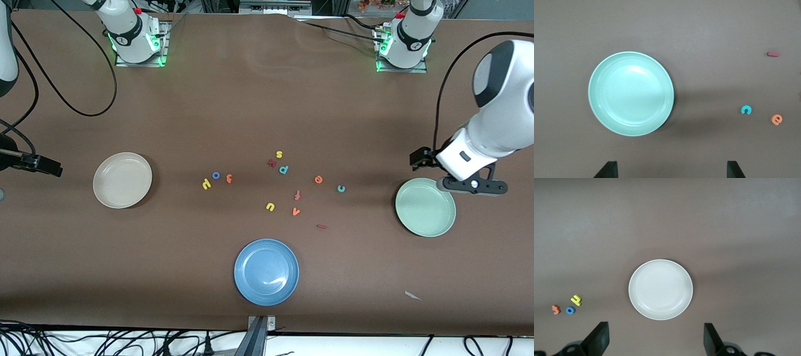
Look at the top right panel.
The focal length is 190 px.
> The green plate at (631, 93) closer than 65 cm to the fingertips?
Yes
